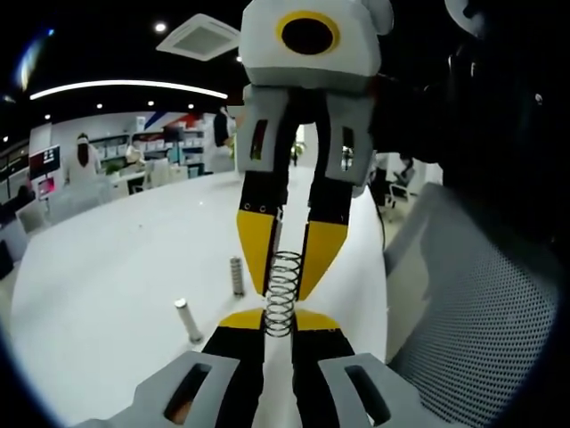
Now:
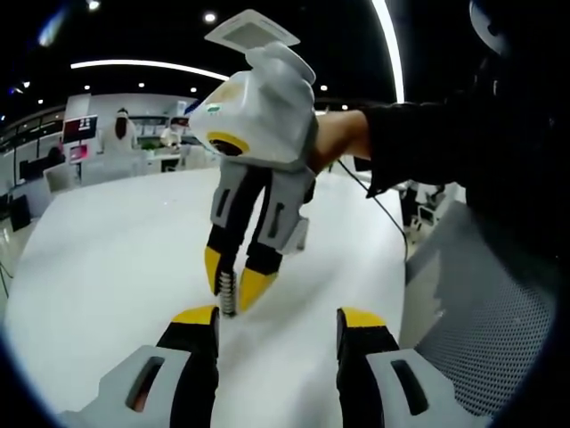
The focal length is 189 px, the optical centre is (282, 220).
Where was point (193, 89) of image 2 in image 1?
[151, 102]
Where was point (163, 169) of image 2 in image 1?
[130, 190]
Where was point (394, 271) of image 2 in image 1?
[373, 263]
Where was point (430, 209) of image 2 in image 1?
[402, 187]
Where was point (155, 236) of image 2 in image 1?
[125, 271]
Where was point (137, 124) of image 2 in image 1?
[99, 147]
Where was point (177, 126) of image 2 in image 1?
[139, 142]
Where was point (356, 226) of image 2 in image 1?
hidden
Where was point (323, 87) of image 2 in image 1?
hidden
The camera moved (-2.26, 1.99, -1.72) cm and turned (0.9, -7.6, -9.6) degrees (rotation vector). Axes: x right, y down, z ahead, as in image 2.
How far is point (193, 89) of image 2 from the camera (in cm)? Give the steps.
Same point in image 1: (151, 102)
Lens distortion: too large to triangulate
Estimated depth ≈ 364.6 cm
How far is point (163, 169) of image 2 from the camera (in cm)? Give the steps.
Same point in image 1: (130, 190)
Lens distortion: too large to triangulate
Estimated depth ≈ 248.3 cm
